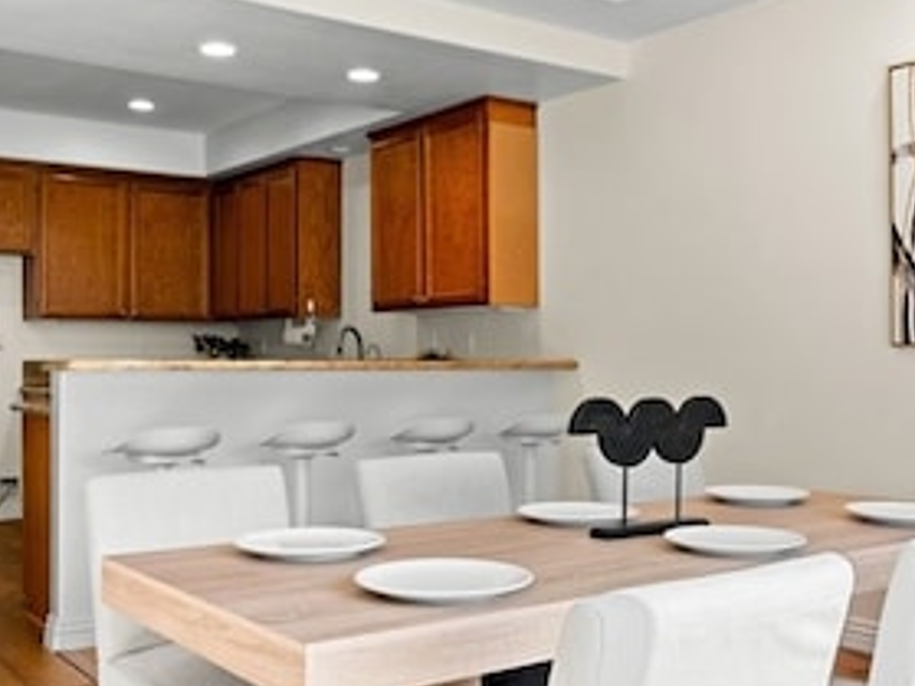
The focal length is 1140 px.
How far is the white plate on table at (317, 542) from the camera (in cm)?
210.7
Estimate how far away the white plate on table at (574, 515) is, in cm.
254.4
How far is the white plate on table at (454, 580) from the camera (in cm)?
180.9
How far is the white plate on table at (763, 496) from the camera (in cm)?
285.7
